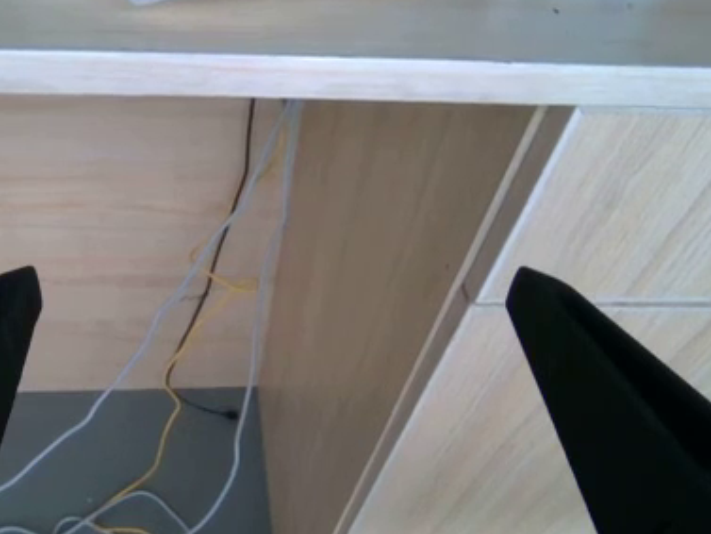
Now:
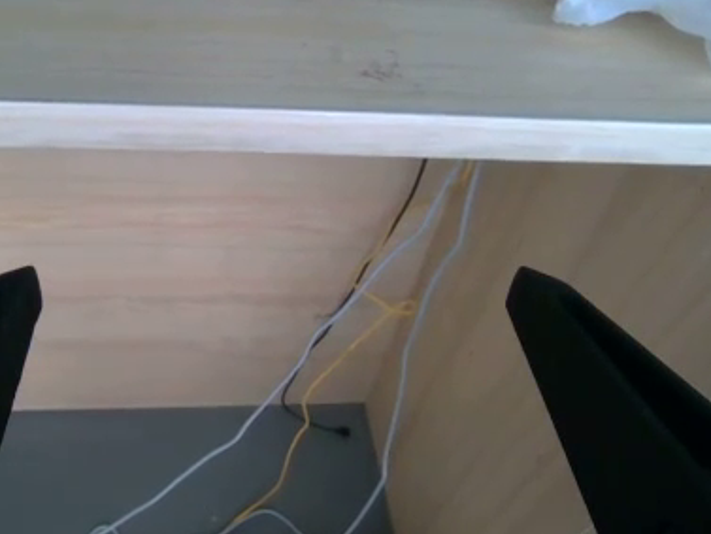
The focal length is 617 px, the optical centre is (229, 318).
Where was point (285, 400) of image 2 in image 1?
[169, 383]
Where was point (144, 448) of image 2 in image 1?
[28, 429]
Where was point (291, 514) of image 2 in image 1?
[167, 495]
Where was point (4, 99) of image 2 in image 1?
out of view
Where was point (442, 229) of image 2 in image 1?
[281, 205]
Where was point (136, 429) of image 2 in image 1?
[23, 410]
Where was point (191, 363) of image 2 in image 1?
[70, 344]
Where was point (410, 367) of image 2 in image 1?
[273, 347]
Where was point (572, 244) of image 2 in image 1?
[341, 210]
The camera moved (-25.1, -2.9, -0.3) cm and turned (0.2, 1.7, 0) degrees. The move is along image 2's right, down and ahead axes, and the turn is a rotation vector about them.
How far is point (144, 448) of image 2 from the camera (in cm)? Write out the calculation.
Match in image 1: (28, 429)
Lens distortion: small
Without the rotation = (28, 429) rotated by (-0.2, -1.7, 0) degrees = (7, 432)
Shift in x = 7 − 144 = -137 px
Pixels from centre = 7 − 229 = -222 px
Depth = (focal length × move right − pixels from centre × move ahead) ÷ shift = (617 × (-25.1) − (-222) × (-0.3)) ÷ (-137) = (-15486.7 − 66.6) ÷ (-137) = -15553.3 ÷ (-137) = 113.5 cm
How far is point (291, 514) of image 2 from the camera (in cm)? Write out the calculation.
Match in image 1: (167, 495)
Lens distortion: small
Without the rotation = (167, 495) rotated by (-0.2, -1.7, 0) degrees = (148, 498)
Shift in x = 148 − 291 = -143 px
Pixels from centre = 148 − 229 = -81 px
Depth = (focal length × move right − pixels from centre × move ahead) ÷ shift = (617 × (-25.1) − (-81) × (-0.3)) ÷ (-143) = (-15486.7 − 24.3) ÷ (-143) = -15511 ÷ (-143) = 108.5 cm
